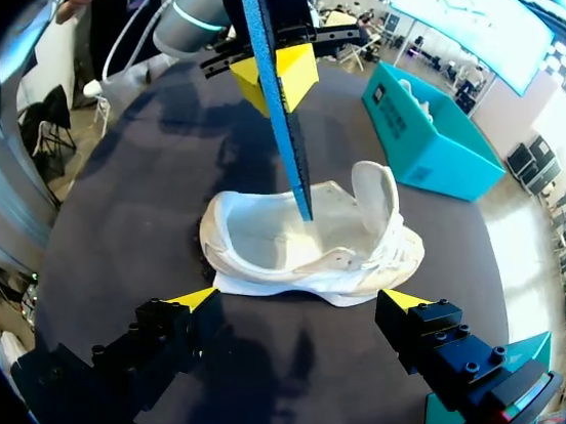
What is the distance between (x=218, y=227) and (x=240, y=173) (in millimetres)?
192

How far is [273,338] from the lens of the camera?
219 millimetres

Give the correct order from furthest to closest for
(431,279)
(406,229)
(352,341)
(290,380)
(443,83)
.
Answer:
(443,83) → (431,279) → (406,229) → (352,341) → (290,380)

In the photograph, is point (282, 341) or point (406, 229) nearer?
point (282, 341)

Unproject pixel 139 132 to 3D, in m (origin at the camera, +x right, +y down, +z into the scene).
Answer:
(-0.300, -0.162, 0.354)

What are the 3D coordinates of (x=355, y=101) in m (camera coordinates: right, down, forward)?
(0.206, -0.325, 0.548)

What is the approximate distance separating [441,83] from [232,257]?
6.474 meters

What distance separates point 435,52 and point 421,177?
6.484 metres

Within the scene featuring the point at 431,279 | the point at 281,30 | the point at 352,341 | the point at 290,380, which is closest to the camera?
the point at 281,30

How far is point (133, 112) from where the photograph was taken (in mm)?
389

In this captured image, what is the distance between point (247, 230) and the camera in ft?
0.775

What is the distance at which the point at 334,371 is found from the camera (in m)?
0.204

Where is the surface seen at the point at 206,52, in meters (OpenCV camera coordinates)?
(-0.308, -0.609, 0.626)

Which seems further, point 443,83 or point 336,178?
point 443,83

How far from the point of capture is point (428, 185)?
15.27 inches

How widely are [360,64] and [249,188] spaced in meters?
3.815

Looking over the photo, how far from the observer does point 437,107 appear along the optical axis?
0.539 metres

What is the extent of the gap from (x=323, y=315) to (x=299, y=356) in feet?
0.197

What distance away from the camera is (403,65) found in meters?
3.526

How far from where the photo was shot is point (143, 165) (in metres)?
0.314

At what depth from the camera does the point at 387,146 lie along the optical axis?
42.7 cm

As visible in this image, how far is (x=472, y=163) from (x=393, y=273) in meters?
0.320
